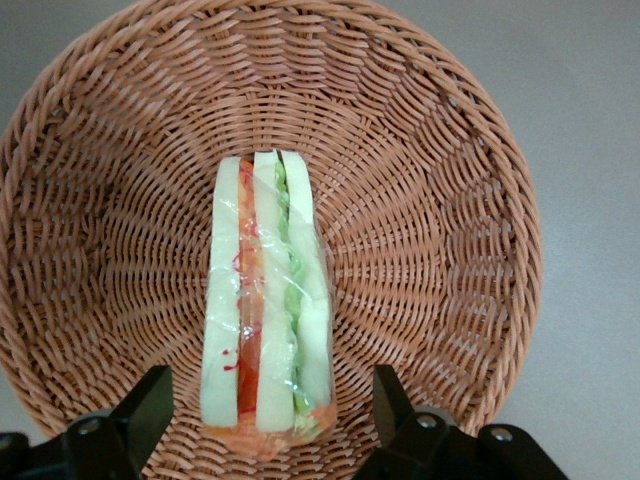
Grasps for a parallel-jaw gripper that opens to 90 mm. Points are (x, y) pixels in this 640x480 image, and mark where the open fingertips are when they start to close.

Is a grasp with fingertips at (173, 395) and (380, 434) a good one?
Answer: Yes

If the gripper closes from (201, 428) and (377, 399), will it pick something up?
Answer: Yes

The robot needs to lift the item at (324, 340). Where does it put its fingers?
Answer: [[178, 300], [365, 420]]

